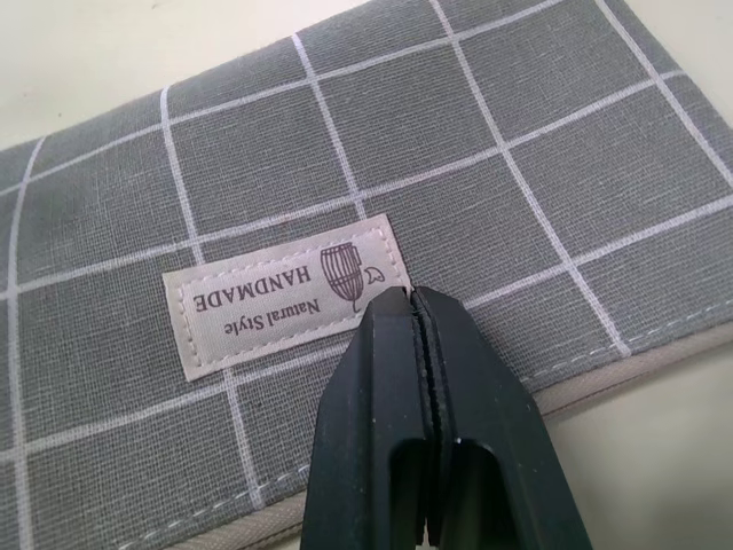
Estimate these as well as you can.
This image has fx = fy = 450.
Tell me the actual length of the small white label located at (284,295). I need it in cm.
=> Best guess, 6 cm.
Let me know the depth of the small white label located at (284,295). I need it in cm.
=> About 11 cm from the camera.
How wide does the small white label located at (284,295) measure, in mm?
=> Just about 25 mm.
